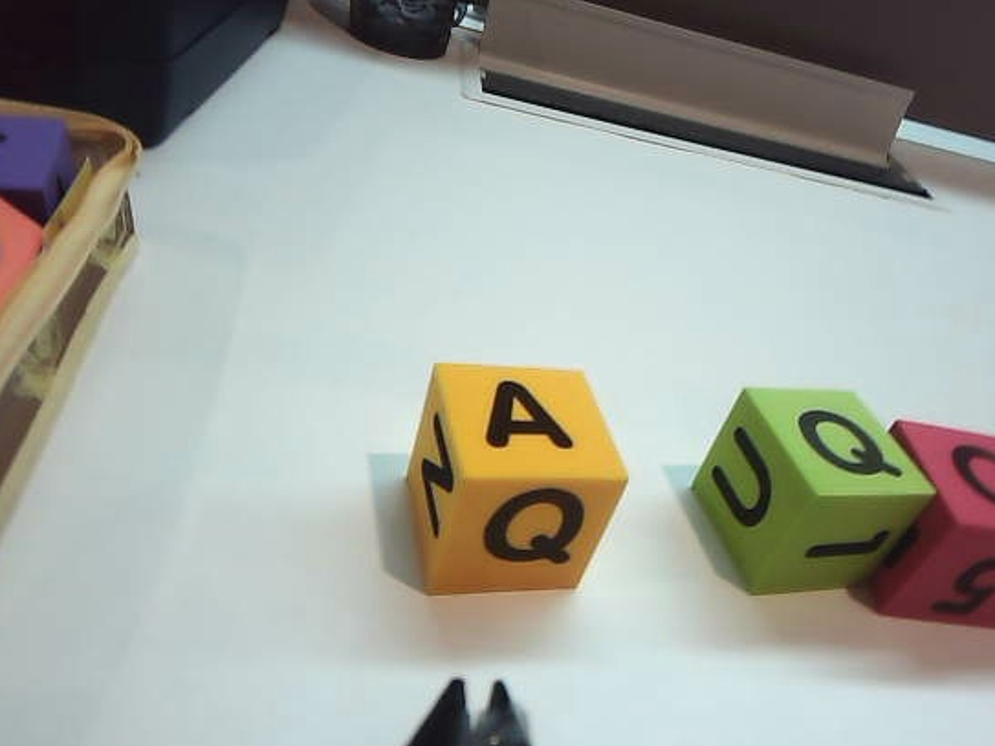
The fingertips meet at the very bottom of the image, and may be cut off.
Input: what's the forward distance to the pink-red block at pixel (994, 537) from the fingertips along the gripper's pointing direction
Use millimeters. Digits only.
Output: 150
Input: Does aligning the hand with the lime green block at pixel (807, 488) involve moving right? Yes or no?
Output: yes
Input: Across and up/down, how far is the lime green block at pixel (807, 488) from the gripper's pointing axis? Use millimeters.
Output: right by 86, down by 76
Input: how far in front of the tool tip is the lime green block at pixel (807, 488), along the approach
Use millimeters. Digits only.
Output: 147
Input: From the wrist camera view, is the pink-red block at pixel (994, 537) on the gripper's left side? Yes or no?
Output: no
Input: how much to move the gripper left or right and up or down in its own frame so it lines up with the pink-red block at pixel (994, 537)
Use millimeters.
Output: right by 150, down by 98
